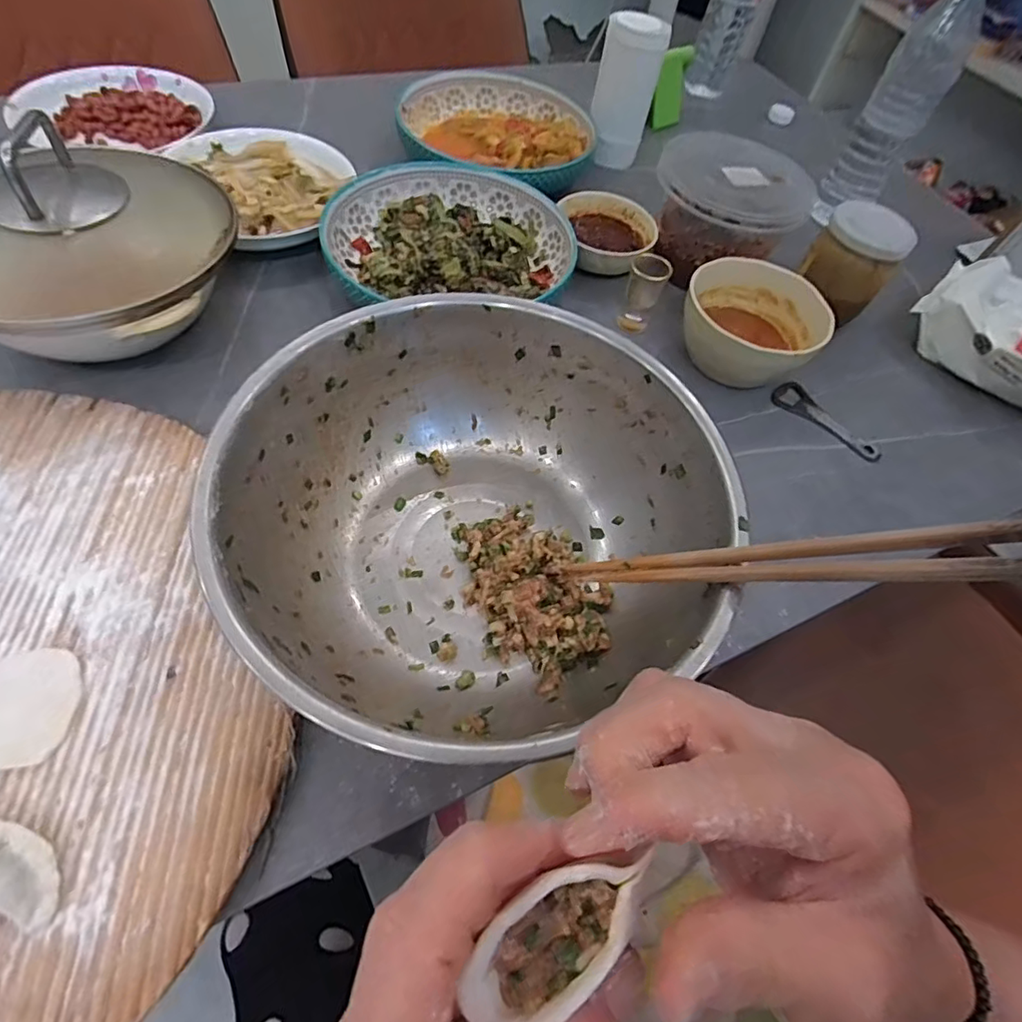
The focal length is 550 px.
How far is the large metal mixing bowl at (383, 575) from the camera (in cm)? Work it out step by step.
Opposite edges: (191, 527), (747, 527)
Real span ≈ 32.1 cm
Apparent span = 747 − 191 = 556 px
Depth = focal length × real span ÷ apparent span = 550 × 32.1 ÷ 556 = 31.8 cm
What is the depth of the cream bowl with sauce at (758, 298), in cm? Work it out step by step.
Opposite edges: (682, 323), (835, 323)
Real span ≈ 13.2 cm
Apparent span = 835 − 682 = 153 px
Depth = focal length × real span ÷ apparent span = 550 × 13.2 ÷ 153 = 47.5 cm
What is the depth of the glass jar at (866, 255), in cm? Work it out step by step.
Opposite edges: (911, 224), (836, 325)
Real span ≈ 11.6 cm
Apparent span = √((911 − 836)² + (325 − 224)²) = 126 px
Depth = focal length × real span ÷ apparent span = 550 × 11.6 ÷ 126 = 50.6 cm
